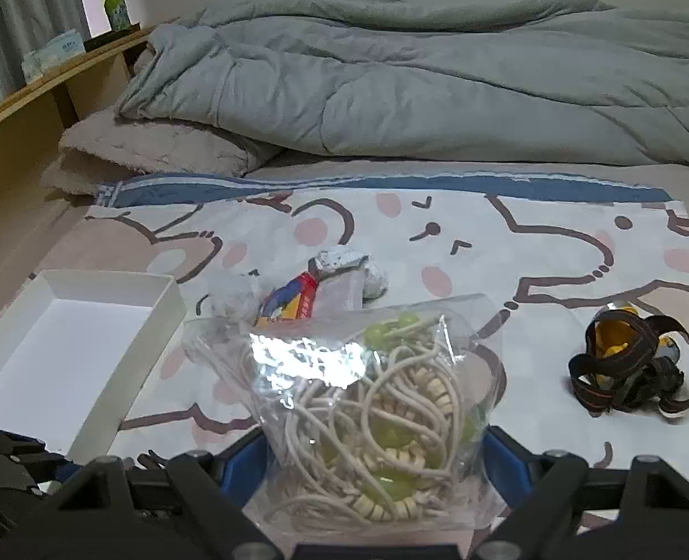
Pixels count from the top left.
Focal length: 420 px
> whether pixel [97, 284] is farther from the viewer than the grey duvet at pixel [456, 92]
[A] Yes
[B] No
B
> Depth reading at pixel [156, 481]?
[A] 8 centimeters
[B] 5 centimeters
A
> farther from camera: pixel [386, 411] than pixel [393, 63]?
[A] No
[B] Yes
A
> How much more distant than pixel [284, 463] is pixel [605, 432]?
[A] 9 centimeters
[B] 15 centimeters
B
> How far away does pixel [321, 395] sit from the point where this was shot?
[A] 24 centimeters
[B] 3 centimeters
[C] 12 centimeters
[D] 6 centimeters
C
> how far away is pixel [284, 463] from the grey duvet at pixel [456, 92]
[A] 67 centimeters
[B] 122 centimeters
A
